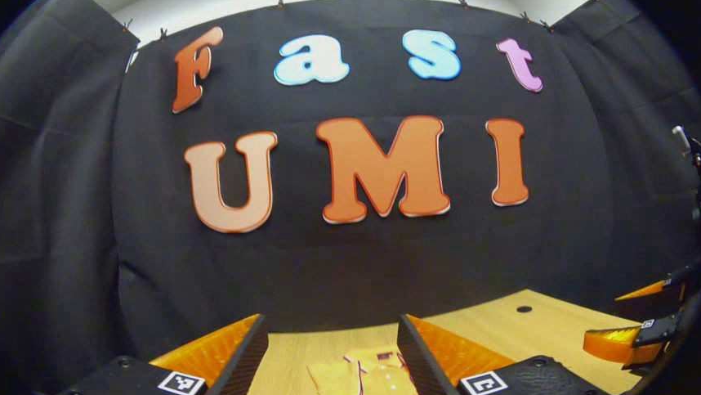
Input: Is distance camera to the surface at (150, 204) smaller than 300 millimeters?
1) Yes 2) No
Output: 2
Input: Less than 450 millimeters between the lens and the surface at (392, 280)?
1) Yes 2) No
Output: 2
Input: Tell me how far into the scene the surface at (531, 162) sits, measured from the camera.
1) 1504 millimeters 2) 733 millimeters
Output: 2
Input: From this vantage point, how far off is the surface at (362, 285)?
1) 5866 millimeters 2) 2908 millimeters 3) 715 millimeters 4) 1442 millimeters
Output: 3
Input: Give me the range from the camera to the surface at (199, 73).
1) 1075 millimeters 2) 653 millimeters
Output: 2
Input: What's the depth of the surface at (299, 88) in this frame?
1) 342 millimeters 2) 88 millimeters 3) 675 millimeters 4) 173 millimeters
Output: 3
Input: Camera-to-surface at (405, 102) range?
1) 378 millimeters 2) 699 millimeters
Output: 2
